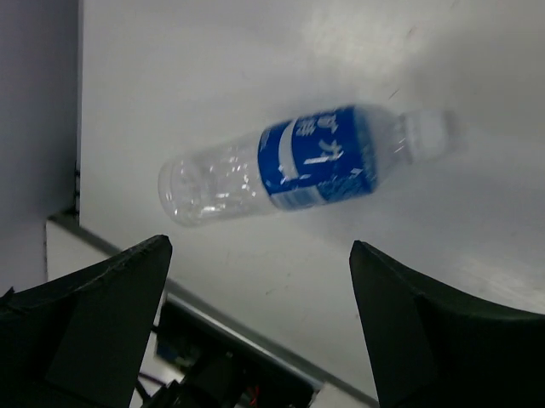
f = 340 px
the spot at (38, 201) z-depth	414 mm
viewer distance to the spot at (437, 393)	74 mm
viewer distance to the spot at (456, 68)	209 mm
